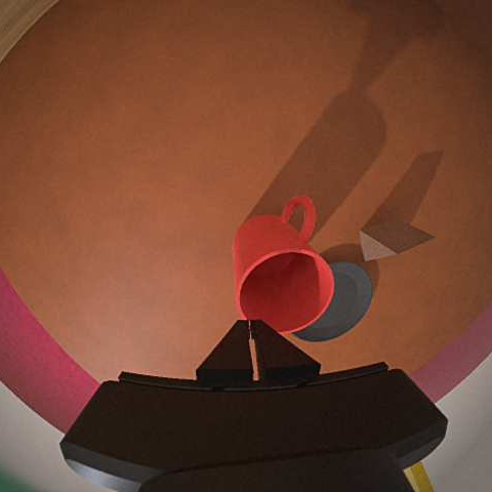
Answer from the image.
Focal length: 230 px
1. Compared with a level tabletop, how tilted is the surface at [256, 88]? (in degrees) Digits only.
0
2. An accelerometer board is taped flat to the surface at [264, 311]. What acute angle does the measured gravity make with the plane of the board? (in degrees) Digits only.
0
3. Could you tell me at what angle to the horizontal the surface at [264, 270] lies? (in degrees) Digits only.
2
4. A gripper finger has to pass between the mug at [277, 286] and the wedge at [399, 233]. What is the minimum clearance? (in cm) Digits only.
9.4
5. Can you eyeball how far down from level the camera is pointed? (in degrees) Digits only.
69
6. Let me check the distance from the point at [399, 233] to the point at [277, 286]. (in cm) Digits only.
17.5
